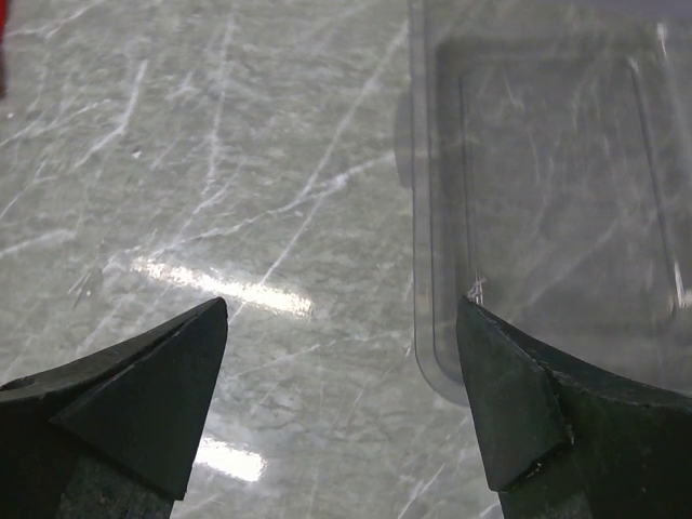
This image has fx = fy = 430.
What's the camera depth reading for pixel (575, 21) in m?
0.471
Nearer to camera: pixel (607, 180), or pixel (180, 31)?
pixel (607, 180)
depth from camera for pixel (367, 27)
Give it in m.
0.494
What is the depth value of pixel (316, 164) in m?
0.451
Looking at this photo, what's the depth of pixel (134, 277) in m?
0.435
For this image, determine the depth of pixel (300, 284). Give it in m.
0.418
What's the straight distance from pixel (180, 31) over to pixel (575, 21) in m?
0.463
